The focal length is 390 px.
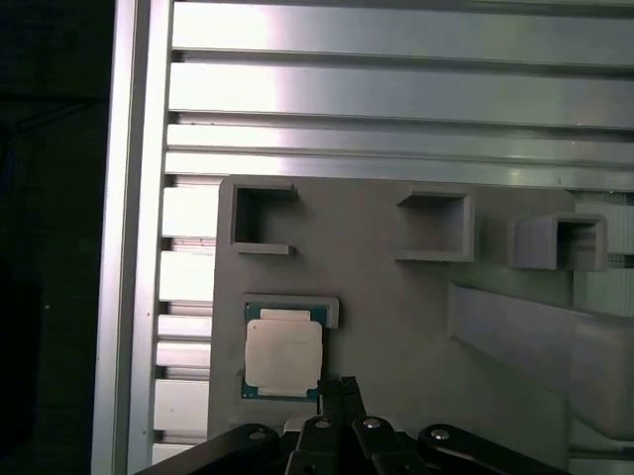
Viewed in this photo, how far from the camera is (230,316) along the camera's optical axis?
0.778ft

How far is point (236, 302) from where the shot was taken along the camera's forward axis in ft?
0.779

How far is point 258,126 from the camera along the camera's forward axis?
249mm

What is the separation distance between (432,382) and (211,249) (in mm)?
158

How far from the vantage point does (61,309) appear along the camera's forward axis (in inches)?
42.74

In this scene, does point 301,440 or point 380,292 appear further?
point 380,292

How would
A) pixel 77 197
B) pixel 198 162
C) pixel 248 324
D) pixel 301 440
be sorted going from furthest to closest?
pixel 77 197 > pixel 198 162 > pixel 248 324 > pixel 301 440

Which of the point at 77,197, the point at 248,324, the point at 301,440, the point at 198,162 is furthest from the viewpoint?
the point at 77,197

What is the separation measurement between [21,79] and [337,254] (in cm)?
129.1

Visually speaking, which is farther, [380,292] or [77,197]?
[77,197]

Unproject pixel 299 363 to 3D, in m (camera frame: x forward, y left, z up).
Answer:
(0.222, 0.009, -0.069)

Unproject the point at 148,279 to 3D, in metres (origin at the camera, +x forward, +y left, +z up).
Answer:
(0.245, 0.104, -0.024)

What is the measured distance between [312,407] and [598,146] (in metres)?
0.239

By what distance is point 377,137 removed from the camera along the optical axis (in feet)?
0.812

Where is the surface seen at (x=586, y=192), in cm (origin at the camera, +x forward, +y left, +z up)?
(24.6, -17.2, 3.1)

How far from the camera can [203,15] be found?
0.250 metres

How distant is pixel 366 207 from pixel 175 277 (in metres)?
0.126

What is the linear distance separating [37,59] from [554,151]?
52.96 inches

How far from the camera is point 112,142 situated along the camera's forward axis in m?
0.246

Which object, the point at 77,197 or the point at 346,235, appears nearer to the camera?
the point at 346,235

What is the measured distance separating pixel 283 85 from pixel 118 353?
19.8 centimetres

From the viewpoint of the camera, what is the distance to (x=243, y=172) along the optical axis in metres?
0.248

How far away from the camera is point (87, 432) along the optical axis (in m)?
1.077
